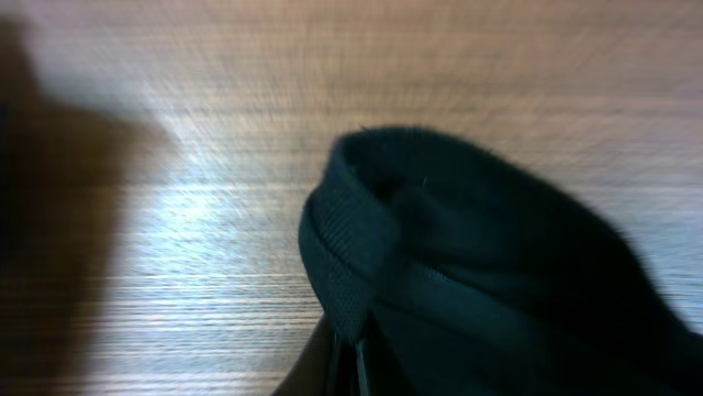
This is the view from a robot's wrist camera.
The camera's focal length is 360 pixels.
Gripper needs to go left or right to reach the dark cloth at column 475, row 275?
Should be right.
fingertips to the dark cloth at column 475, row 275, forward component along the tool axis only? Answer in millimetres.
That'd be 28 mm.
